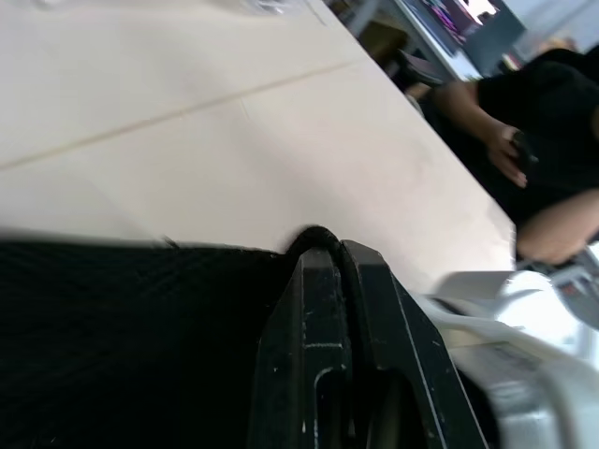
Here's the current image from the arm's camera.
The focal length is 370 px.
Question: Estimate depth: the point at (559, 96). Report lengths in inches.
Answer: Depth: 33.8 in.

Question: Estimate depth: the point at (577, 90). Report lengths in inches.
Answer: Depth: 33.2 in.

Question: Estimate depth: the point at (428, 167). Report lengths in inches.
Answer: Depth: 20.9 in.

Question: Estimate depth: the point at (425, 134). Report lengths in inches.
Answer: Depth: 23.5 in.

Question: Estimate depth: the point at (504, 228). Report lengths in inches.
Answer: Depth: 23.9 in.

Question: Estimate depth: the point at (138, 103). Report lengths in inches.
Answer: Depth: 10.0 in.

